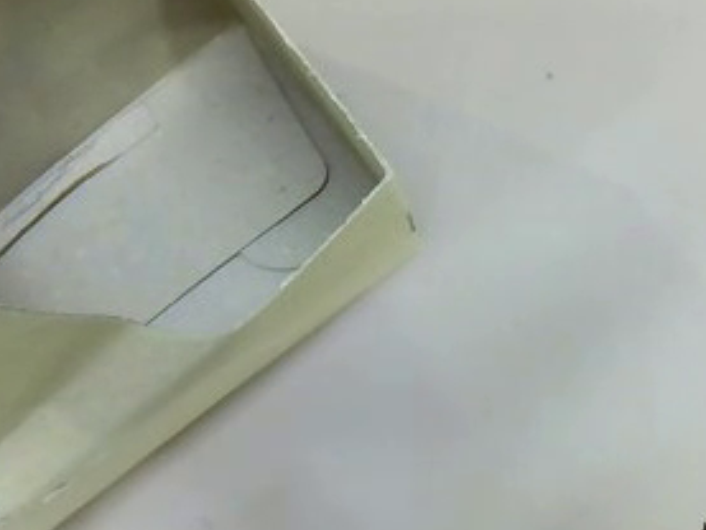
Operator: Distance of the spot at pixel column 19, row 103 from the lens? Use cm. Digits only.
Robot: 22
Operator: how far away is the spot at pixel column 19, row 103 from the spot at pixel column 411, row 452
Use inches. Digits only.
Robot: 5
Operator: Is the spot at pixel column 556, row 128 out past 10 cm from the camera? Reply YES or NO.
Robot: YES
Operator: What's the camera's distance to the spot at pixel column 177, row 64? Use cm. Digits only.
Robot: 26
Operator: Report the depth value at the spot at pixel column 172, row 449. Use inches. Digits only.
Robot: 10
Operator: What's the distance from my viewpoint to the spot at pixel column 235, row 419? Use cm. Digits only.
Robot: 24
